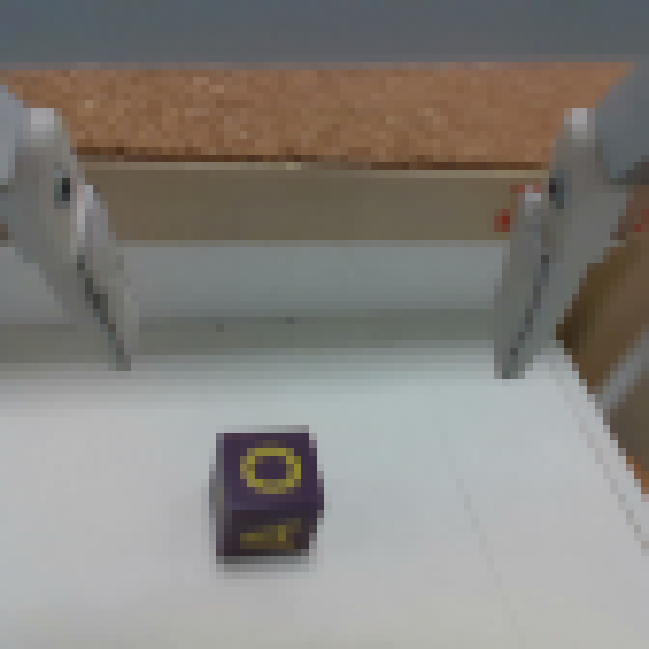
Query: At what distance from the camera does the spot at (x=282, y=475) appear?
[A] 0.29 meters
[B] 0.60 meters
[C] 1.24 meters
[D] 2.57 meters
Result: [A] 0.29 meters
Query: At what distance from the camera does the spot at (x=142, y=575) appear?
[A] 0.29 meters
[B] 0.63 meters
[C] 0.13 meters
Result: [A] 0.29 meters
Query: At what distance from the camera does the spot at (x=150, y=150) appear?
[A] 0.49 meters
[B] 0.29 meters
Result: [B] 0.29 meters
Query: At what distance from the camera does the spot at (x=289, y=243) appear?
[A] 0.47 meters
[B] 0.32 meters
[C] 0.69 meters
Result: [B] 0.32 meters
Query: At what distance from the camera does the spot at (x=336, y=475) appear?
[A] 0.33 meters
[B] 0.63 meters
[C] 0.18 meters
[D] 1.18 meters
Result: [A] 0.33 meters
